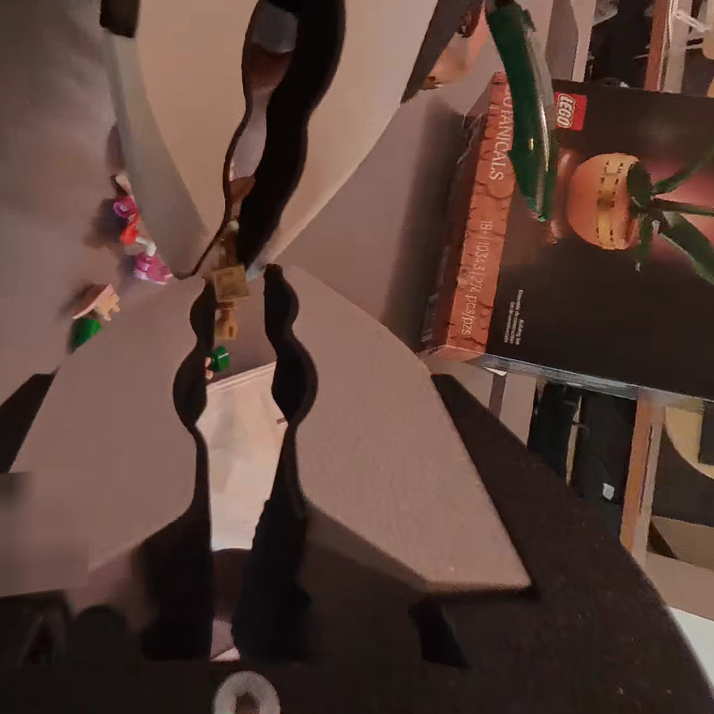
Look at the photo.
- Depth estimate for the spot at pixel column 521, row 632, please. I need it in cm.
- 6.6 cm.
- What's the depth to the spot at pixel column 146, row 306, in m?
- 0.103 m.
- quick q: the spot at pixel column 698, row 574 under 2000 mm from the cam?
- No.
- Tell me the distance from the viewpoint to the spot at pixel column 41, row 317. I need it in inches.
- 6.1 in.
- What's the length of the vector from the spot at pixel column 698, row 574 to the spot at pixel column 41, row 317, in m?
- 5.650 m.
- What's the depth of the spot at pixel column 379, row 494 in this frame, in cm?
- 7.7 cm.
